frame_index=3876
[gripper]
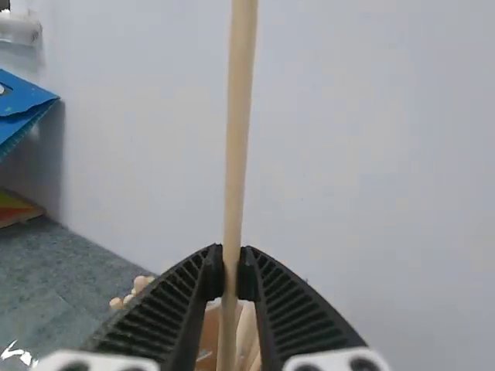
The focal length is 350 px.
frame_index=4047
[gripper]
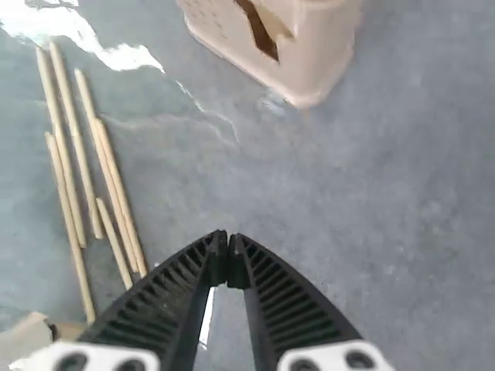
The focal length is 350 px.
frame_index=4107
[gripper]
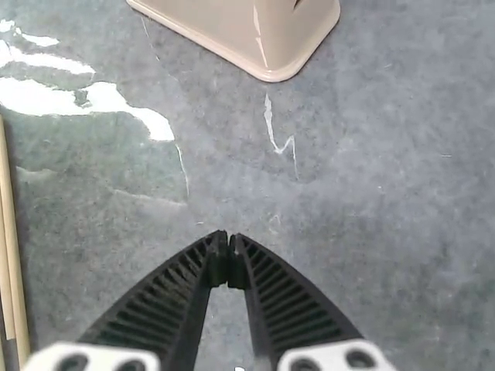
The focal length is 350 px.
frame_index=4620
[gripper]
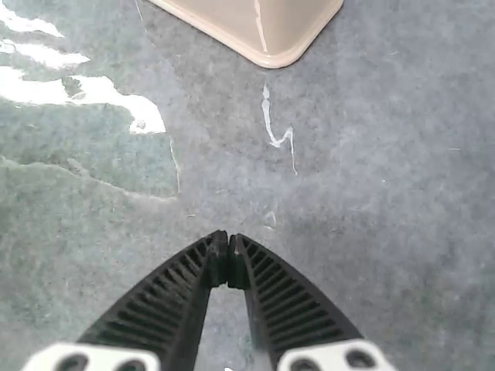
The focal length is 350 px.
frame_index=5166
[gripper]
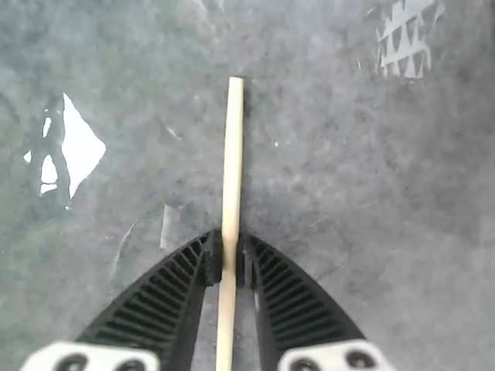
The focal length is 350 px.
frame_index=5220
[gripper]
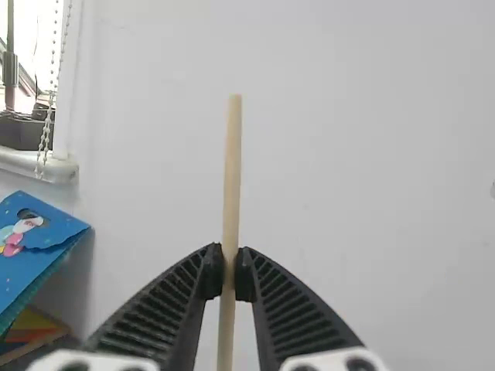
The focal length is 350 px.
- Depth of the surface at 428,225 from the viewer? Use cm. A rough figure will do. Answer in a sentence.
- The z-distance from the camera to the surface at 428,225 is 34 centimetres.
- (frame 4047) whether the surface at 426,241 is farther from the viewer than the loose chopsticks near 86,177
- No
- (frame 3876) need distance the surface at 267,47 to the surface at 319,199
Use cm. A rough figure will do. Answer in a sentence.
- Between the surface at 267,47 and the surface at 319,199, the distance is 16 centimetres.
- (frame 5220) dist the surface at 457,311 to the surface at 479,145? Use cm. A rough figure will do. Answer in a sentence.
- The direct distance between the surface at 457,311 and the surface at 479,145 works out to 16 centimetres.
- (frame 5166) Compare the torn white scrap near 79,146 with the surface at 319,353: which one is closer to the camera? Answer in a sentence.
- When the torn white scrap near 79,146 and the surface at 319,353 are compared by distance to the camera, the closer is the surface at 319,353.
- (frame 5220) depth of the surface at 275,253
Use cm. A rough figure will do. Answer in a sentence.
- Along the camera's viewing axis, the surface at 275,253 is 41 centimetres out.
